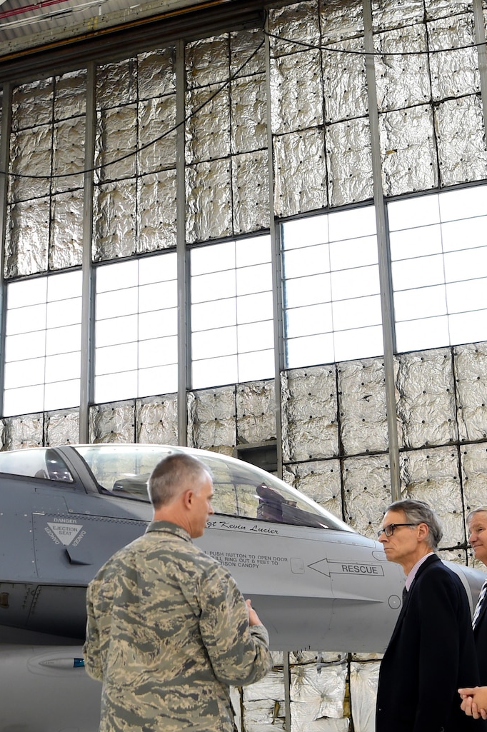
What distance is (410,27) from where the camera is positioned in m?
15.1

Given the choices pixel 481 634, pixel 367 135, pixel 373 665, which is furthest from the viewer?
pixel 367 135

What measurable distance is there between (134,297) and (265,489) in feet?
29.6

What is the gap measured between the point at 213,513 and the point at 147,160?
10.6 m

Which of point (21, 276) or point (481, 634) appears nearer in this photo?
point (481, 634)

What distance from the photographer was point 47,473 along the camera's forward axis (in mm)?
6445

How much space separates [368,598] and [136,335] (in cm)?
915

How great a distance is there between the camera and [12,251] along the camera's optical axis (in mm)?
16514

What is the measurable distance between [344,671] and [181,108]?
363 inches

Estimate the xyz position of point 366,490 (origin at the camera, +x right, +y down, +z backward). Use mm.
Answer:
(1690, 1719, -13072)

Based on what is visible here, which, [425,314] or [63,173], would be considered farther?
[63,173]

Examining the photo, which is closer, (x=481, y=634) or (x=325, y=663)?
(x=481, y=634)

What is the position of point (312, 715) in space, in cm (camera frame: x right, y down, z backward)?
(91, 462, -1245)

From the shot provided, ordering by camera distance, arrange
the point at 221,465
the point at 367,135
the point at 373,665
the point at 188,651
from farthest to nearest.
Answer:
the point at 367,135 > the point at 373,665 > the point at 221,465 > the point at 188,651

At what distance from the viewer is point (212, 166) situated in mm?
15647

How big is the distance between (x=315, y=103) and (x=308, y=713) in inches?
357

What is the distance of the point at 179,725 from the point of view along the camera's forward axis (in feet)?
9.46

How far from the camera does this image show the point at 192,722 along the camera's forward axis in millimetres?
2895

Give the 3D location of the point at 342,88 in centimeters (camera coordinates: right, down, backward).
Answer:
(153, -426, -1515)

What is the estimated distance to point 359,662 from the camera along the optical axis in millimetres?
12512

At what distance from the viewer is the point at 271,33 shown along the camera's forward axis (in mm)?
15910

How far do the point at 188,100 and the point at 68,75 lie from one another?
8.20 feet

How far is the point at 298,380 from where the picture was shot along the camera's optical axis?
13900 mm
